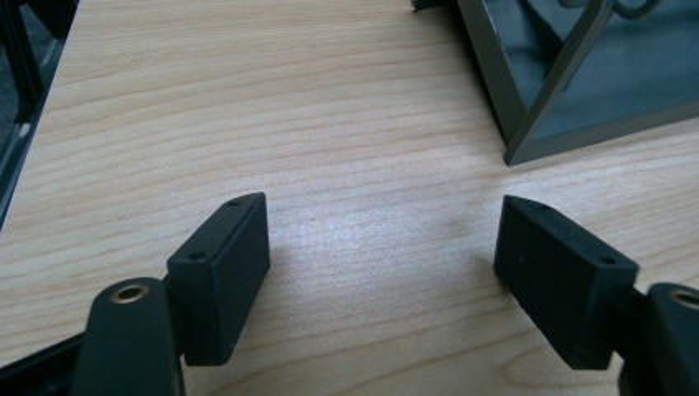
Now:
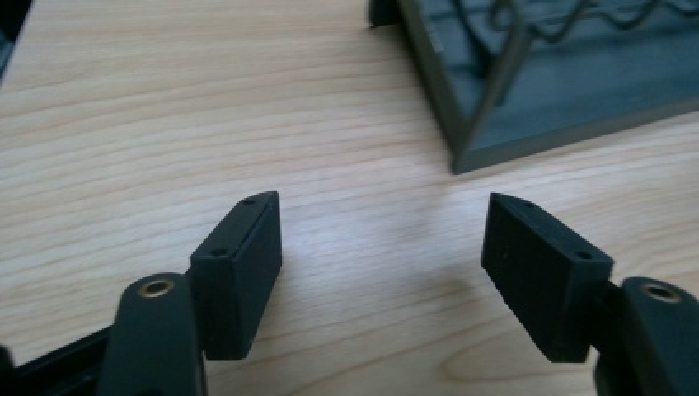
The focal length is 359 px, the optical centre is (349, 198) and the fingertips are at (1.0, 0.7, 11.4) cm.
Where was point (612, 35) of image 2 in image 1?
[696, 8]
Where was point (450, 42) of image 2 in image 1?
[506, 22]
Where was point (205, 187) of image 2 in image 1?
[250, 178]
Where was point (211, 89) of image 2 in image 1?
[253, 78]
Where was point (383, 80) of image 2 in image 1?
[430, 65]
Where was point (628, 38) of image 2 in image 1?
out of view
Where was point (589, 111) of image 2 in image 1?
[665, 95]
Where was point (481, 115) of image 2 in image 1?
[542, 101]
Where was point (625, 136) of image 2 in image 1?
out of view
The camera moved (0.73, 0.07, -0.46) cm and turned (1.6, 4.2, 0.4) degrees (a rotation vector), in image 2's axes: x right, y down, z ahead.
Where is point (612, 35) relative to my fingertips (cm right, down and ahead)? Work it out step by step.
Same point in image 1: (696, 8)
Lens distortion: small, but the parallax is too slight for a reliable depth
Estimated depth ≈ 14.5 cm
Right of the camera = (x - centre x) · depth / focal length = (612 - 349) · 14.5 / 359 = 10.6 cm
Down from the camera = (y - centre y) · depth / focal length = (35 - 198) · 14.5 / 359 = -6.6 cm
Offset = (right, down, depth) - fingertips = (10.6, -6.6, 14.5) - (1.0, 0.7, 11.4) = (9.6, -7.3, 3.1) cm
Between the fingers? no
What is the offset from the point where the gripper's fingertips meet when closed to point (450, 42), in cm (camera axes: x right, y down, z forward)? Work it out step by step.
Same point in image 1: (506, 22)
Lens distortion: small
With the camera's turn undone = (506, 22) rotated by (-1.6, -4.2, -0.4) degrees = (473, 38)
Parallax in x = 473 - 450 = 23 px
Pixels from centre = 473 - 349 = 124 px
Depth = (focal length · move right - pixels from centre · move ahead) / parallax = (359 · 0.73 - 124 · (-0.46)) / 23 = (262.07 - (-57.04)) / 23 = 319.11 / 23 = 13.9 cm
Right of the camera = (x - centre x) · depth / focal length = (450 - 349) · 13.9 / 359 = 3.9 cm
Down from the camera = (y - centre y) · depth / focal length = (42 - 198) · 13.9 / 359 = -6.0 cm
Offset = (right, down, depth) - fingertips = (3.9, -6.0, 13.9) - (1.0, 0.7, 11.4) = (2.9, -6.7, 2.5) cm
Between the fingers? no
